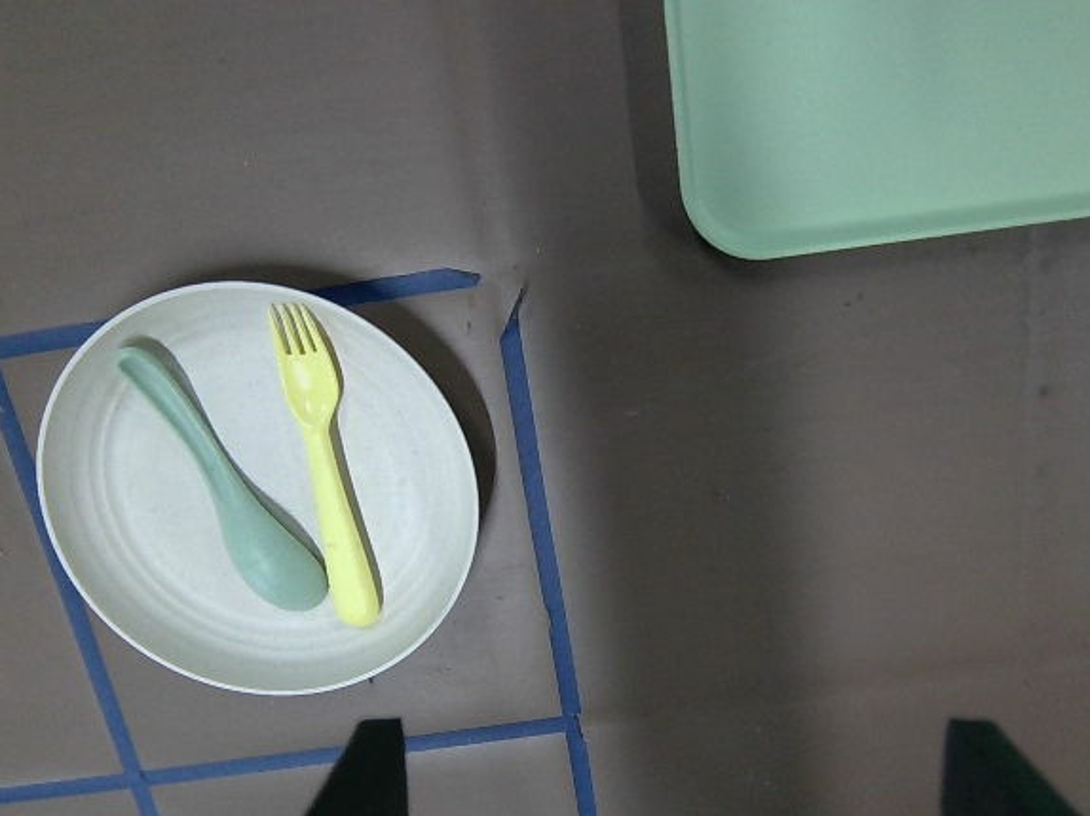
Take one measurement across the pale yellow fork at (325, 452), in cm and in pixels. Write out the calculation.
True size ~ 16.1 cm
Edges: (296, 304), (361, 626)
Size in pixels = sqrt((361 - 296)**2 + (626 - 304)**2) = 328 px
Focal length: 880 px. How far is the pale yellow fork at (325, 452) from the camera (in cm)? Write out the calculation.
Distance from the camera = focal length * true size / size in pixels = 880 * 16.1 / 328 = 43.2 cm
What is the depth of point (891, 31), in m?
0.37
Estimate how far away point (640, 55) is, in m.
0.38
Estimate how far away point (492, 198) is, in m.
0.39
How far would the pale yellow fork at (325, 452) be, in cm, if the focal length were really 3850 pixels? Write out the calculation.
Distance from the camera = focal length * true size / size in pixels = 3850 * 16.1 / 328 = 189.0 cm
